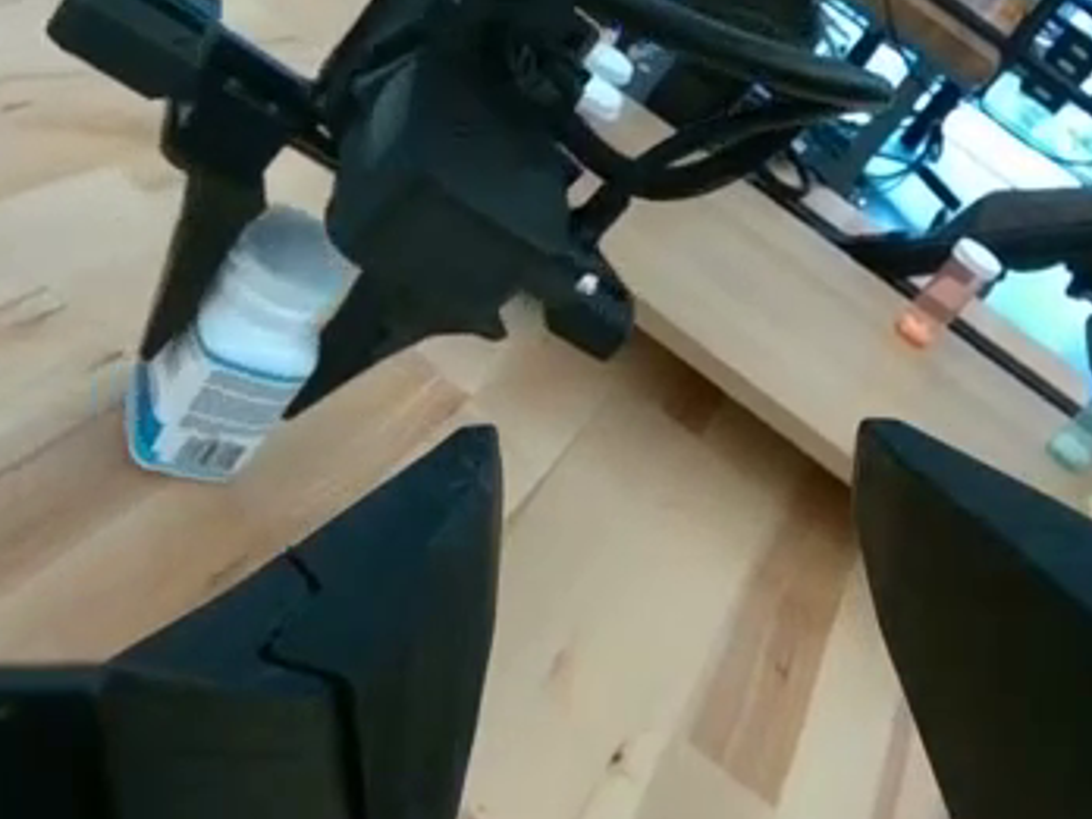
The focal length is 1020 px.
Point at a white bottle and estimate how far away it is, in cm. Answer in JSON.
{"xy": [214, 390], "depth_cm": 29.4}
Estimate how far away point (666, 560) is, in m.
0.407
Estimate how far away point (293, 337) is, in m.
0.296
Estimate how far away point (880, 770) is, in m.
0.379
